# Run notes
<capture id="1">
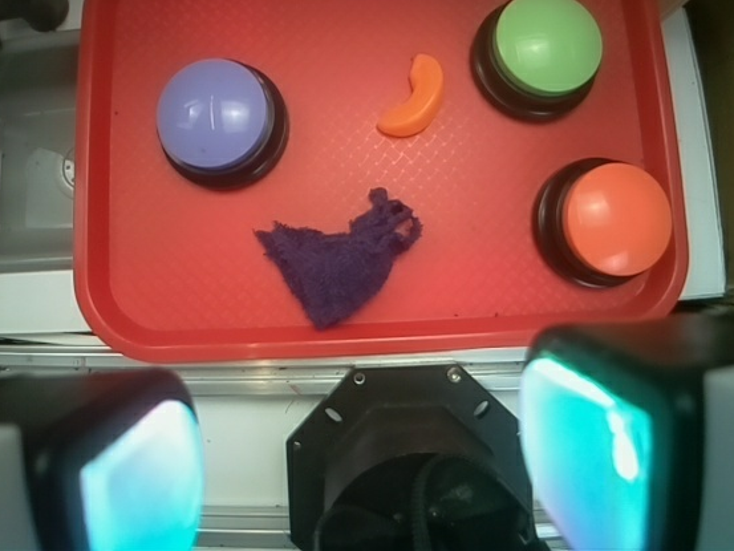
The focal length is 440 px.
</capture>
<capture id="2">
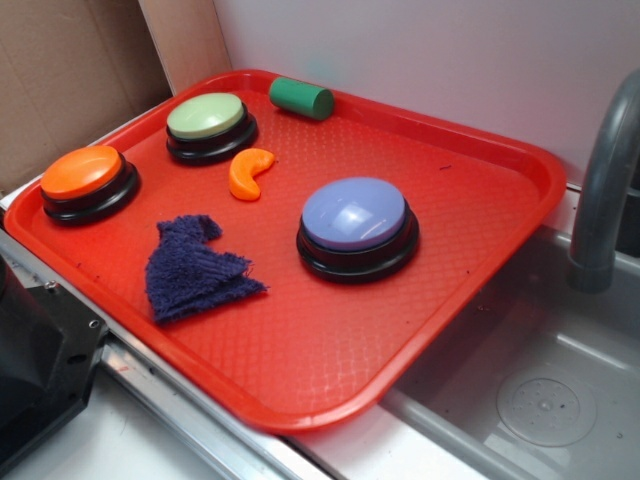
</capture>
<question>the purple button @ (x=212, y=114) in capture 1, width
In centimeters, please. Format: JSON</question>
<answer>{"estimate_cm": 8.0}</answer>
